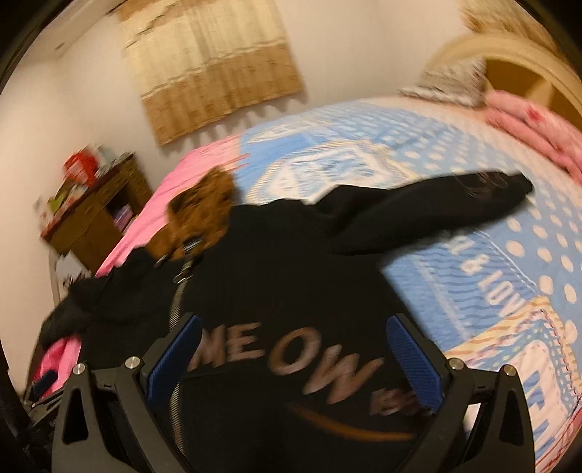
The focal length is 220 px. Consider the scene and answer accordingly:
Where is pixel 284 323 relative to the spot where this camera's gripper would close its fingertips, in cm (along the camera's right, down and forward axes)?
(-0.9, 3.8, 9.1)

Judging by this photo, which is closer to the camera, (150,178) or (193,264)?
(193,264)

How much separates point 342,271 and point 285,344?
98mm

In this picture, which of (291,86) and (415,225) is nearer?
(415,225)

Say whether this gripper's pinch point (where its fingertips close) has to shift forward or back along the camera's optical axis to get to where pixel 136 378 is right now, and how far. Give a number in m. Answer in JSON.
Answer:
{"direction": "back", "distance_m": 0.076}

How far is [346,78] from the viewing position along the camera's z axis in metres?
1.68

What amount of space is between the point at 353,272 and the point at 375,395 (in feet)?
0.43

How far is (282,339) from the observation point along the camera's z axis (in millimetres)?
208

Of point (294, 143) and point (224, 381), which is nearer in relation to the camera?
point (224, 381)

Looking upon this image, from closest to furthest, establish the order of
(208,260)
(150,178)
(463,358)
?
(463,358) < (208,260) < (150,178)

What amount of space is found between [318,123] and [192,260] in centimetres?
81.3

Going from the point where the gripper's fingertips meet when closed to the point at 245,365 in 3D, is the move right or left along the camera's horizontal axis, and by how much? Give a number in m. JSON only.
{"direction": "left", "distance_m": 0.047}

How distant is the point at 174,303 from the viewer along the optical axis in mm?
276

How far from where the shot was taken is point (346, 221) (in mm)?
285

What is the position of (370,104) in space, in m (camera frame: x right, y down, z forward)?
(0.441, -0.828, 1.007)

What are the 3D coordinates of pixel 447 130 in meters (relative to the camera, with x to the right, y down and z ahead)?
(0.503, -0.388, 0.512)

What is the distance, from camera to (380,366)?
162mm

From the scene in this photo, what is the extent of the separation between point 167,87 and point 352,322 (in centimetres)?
237.6

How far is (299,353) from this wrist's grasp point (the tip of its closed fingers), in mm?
87

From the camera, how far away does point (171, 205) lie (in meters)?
0.48

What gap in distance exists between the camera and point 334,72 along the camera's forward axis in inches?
64.27

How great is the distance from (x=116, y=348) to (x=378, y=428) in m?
0.35

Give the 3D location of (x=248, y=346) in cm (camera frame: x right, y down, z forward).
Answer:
(-4.5, 9.8, 21.0)

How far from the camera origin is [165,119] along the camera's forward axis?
1.64 meters

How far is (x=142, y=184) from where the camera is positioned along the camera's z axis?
187.1cm

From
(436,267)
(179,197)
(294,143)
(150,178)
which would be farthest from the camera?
(150,178)

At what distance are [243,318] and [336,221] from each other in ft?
0.54
